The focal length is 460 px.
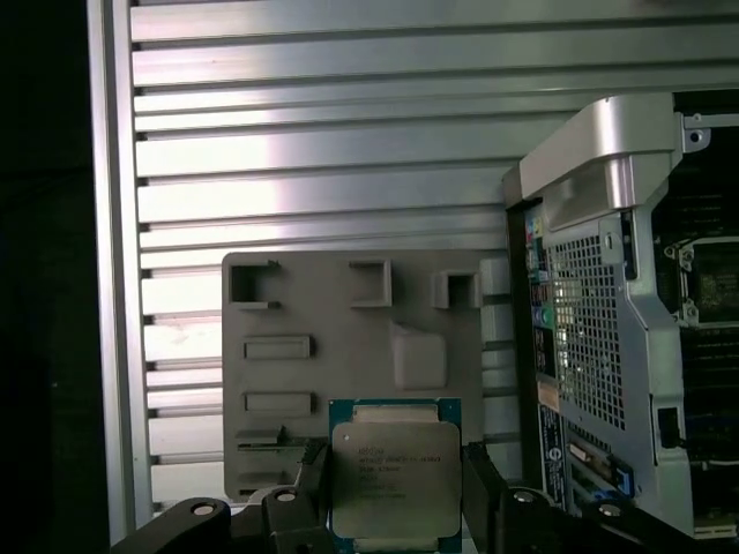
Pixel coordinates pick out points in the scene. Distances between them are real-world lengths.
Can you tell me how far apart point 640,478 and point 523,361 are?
147 mm

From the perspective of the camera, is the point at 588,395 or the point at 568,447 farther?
the point at 568,447

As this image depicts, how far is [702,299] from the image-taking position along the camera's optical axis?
375 millimetres

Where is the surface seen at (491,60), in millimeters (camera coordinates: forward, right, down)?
(401, 109, -195)

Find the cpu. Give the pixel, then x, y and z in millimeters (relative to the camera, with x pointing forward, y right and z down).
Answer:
[395, 491], at (150, 9, 69)

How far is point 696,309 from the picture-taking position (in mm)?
372

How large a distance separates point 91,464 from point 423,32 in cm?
133.0

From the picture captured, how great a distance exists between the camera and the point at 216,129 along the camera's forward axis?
397 mm

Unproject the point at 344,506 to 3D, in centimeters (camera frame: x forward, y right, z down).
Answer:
(15.0, -0.7, 7.4)

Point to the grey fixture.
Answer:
(313,313)

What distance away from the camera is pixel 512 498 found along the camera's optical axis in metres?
0.110

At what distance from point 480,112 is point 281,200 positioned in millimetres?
191

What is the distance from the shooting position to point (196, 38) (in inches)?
15.78

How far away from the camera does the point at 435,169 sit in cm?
39.8

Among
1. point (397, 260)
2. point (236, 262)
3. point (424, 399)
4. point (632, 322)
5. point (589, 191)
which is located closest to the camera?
point (424, 399)

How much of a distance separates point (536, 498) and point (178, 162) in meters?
0.385

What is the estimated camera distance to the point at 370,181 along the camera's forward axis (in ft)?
1.303

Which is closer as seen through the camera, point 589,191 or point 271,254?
point 589,191

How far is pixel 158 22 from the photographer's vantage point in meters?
0.399
